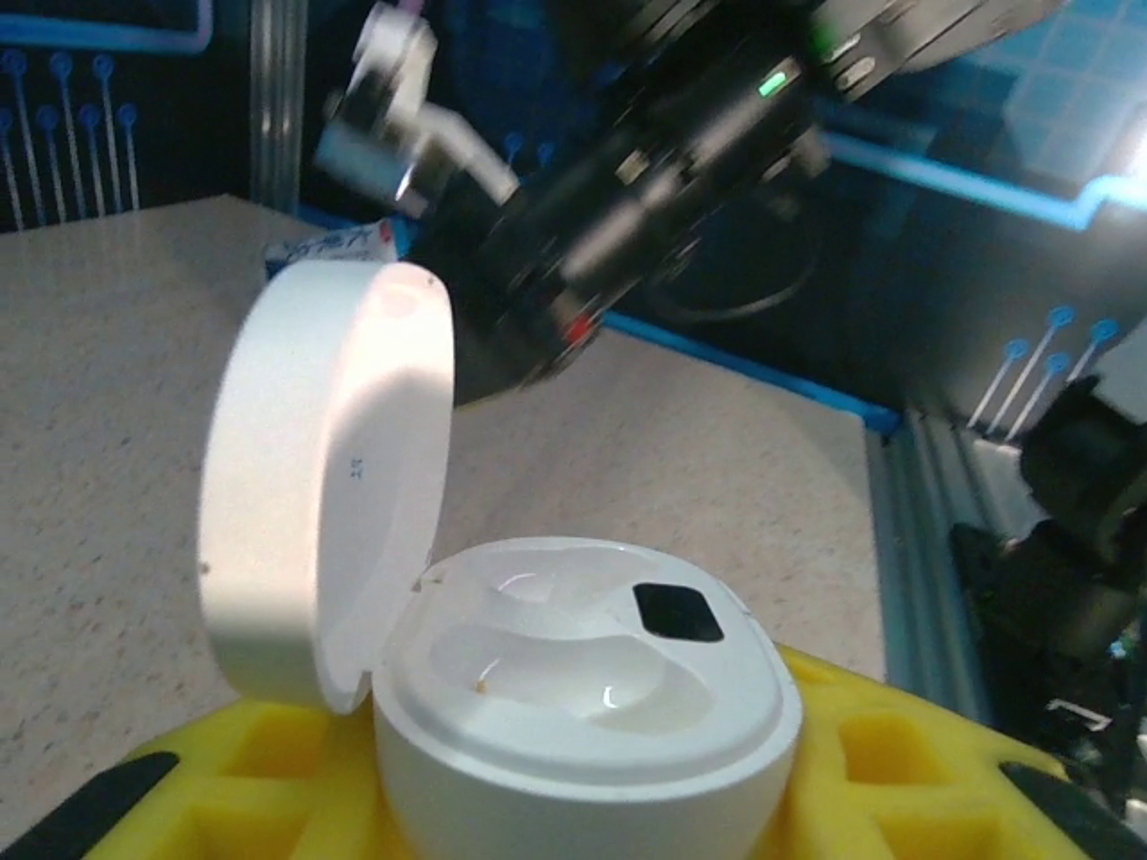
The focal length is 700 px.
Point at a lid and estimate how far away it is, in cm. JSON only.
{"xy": [328, 443], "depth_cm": 4.6}
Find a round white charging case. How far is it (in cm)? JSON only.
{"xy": [583, 699], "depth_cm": 5.7}
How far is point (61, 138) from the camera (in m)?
0.573
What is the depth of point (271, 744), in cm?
6.4
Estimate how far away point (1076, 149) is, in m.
0.561
